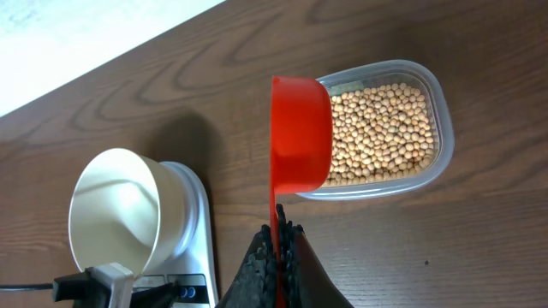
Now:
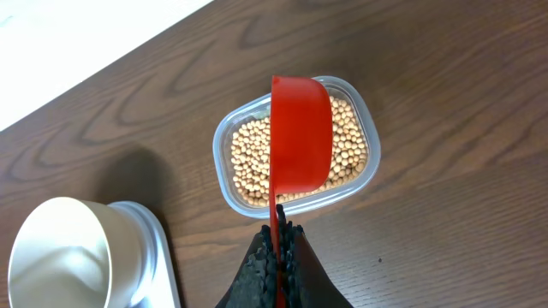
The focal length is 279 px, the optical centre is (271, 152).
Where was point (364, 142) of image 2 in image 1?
[434, 136]
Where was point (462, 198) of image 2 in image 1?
[538, 214]
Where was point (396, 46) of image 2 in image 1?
[486, 36]
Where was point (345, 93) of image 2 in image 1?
[422, 81]
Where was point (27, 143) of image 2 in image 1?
[91, 95]
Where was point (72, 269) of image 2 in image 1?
[123, 217]
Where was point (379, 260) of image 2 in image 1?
[426, 263]
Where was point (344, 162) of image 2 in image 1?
[407, 155]
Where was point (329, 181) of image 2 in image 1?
[387, 172]
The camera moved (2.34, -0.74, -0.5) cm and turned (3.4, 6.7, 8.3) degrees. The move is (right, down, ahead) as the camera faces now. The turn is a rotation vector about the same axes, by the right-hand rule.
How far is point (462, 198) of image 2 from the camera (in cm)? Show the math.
Match in image 1: (538, 214)
Lens distortion: small
With the camera's turn undone = (538, 214) rotated by (-3.4, -6.7, -8.3) degrees = (490, 191)
Disparity in x = 490 - 462 = 28 px
Pixels from centre = 490 - 271 = 219 px
Depth = (focal length * move right - pixels from centre * move ahead) / disparity = (279 * 2.34 - 219 * (-0.5)) / 28 = (652.86 - (-109.5)) / 28 = 762.36 / 28 = 27.2 cm
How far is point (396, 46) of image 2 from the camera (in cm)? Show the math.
Match in image 1: (486, 36)
Lens distortion: small
With the camera's turn undone = (486, 36) rotated by (-3.4, -6.7, -8.3) degrees = (418, 38)
Disparity in x = 418 - 396 = 22 px
Pixels from centre = 418 - 271 = 147 px
Depth = (focal length * move right - pixels from centre * move ahead) / disparity = (279 * 2.34 - 147 * (-0.5)) / 22 = (652.86 - (-73.5)) / 22 = 726.36 / 22 = 33.0 cm
